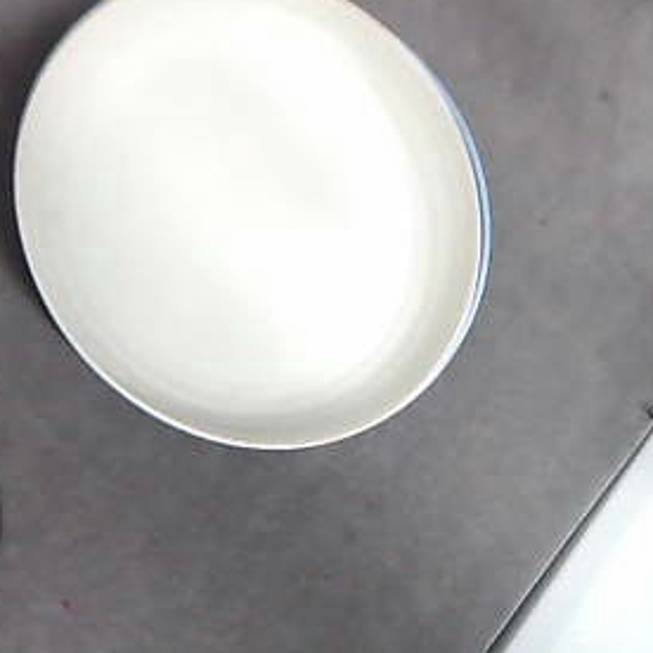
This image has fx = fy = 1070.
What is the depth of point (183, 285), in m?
0.443
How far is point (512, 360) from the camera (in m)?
0.505
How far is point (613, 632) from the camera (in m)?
0.490
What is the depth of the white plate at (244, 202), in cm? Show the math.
Physical size: about 20.9 cm
Edges: (70, 28), (428, 386)
Apparent size = sqrt((428 - 70)^2 + (386 - 28)^2) = 506 px
Depth = focal length * physical size / apparent size = 1070 * 20.9 / 506 = 44.2 cm
